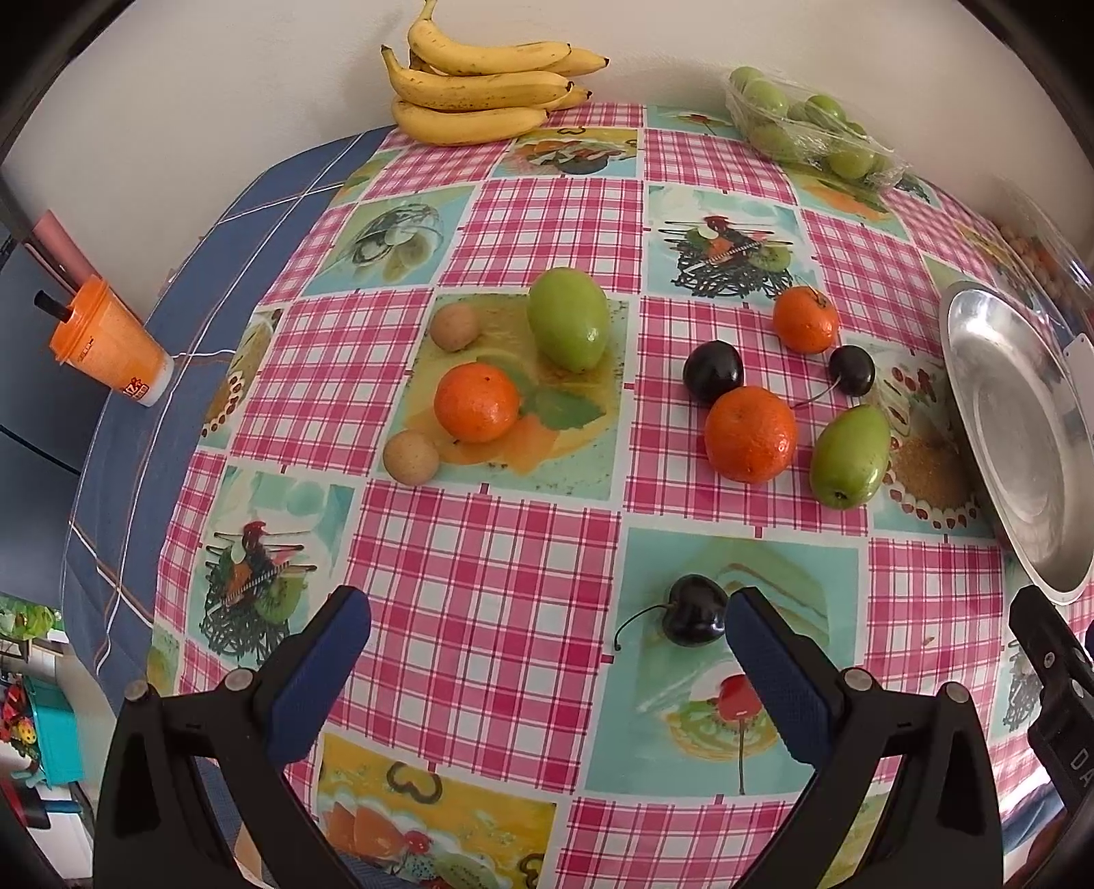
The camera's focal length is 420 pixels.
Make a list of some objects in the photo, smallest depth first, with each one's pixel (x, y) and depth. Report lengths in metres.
1. green fruit: [850, 458], 0.139 m
2. green fruit: [277, 604], 0.178 m
3. green fruit: [567, 311], 0.181 m
4. green fruit: [773, 258], 0.219 m
5. yellow banana: [425, 125], 0.300 m

